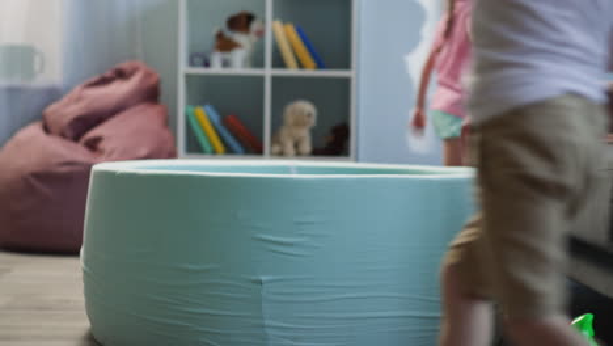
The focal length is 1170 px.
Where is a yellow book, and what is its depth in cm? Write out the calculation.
Pixel: (284, 45)
Opposite edges: (274, 21), (294, 68)
Span in pixels = sqrt((294 - 274)^2 + (68 - 21)^2) = 51 px
True span: about 20.4 cm
Distance = focal length * true span / span in pixels = 1170 * 20.4 / 51 = 468.0 cm
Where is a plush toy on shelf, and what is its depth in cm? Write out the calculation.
Pixel: (237, 41)
Opposite edges: (219, 67), (254, 15)
Span in pixels = sqrt((254 - 219)^2 + (67 - 15)^2) = 63 px
True span: about 25.5 cm
Distance = focal length * true span / span in pixels = 1170 * 25.5 / 63 = 473.6 cm
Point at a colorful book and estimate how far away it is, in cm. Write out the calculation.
Pixel: (223, 130)
Opposite edges: (206, 105), (240, 153)
Span in pixels = sqrt((240 - 206)^2 + (153 - 105)^2) = 59 px
True span: about 23.7 cm
Distance = focal length * true span / span in pixels = 1170 * 23.7 / 59 = 470.0 cm
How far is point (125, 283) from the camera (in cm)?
293.6
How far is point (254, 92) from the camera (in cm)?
493.5
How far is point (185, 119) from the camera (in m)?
4.697
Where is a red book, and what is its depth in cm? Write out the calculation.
Pixel: (242, 134)
Opposite edges: (225, 117), (261, 152)
Span in pixels = sqrt((261 - 225)^2 + (152 - 117)^2) = 50 px
True span: about 20.1 cm
Distance = focal length * true span / span in pixels = 1170 * 20.1 / 50 = 470.3 cm
